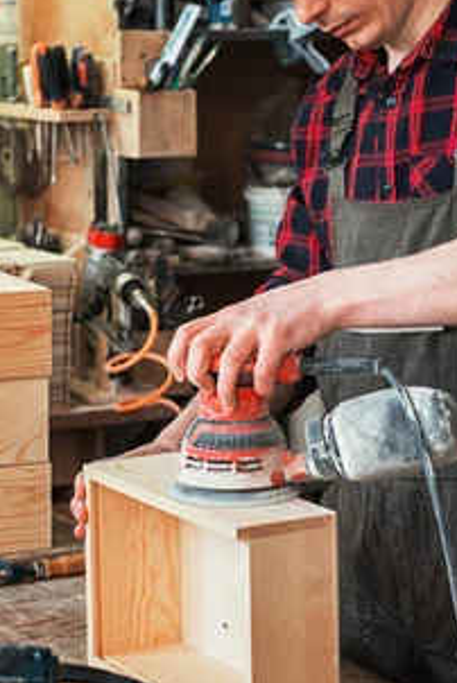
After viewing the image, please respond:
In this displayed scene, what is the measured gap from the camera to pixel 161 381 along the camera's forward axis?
200 inches

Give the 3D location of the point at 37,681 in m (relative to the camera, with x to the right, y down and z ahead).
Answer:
(-0.19, 0.34, 1.95)

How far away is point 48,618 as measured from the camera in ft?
8.58

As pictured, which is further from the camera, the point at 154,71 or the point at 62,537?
the point at 154,71

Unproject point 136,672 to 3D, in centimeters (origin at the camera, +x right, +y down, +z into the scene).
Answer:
(-11, 39, 235)

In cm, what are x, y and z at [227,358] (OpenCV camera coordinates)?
(0, 2, 206)

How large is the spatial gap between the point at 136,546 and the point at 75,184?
2663 millimetres

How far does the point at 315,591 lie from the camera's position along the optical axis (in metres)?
2.17

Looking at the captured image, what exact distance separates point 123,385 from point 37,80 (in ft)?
2.66

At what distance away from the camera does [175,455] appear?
2.43 m

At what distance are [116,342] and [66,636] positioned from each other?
2.02 meters

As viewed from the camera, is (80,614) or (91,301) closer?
(80,614)

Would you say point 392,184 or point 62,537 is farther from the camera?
point 62,537

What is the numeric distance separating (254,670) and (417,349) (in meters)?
0.56

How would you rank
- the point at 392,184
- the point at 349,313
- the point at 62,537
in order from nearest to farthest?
the point at 349,313 → the point at 392,184 → the point at 62,537

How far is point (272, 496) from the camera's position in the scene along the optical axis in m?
2.18

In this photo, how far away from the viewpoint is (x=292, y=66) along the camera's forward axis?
5409 millimetres

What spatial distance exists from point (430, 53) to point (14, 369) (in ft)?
2.81

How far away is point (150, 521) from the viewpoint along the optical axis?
7.92ft

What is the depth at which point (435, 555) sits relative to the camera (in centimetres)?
253

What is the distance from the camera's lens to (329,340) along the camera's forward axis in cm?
266

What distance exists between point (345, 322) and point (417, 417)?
0.13m

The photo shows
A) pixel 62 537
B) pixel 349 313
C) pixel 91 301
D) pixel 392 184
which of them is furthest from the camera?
pixel 91 301
